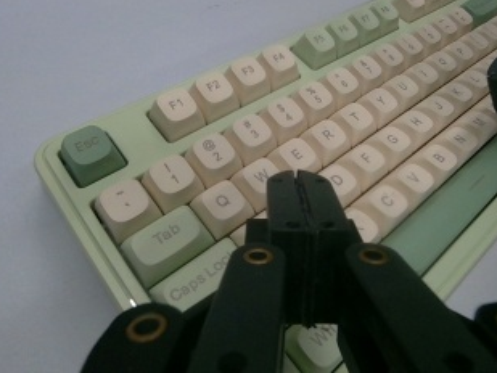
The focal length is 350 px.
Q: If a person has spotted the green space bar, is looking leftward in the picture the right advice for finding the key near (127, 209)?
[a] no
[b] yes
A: b
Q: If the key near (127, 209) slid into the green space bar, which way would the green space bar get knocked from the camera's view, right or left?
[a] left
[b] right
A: b
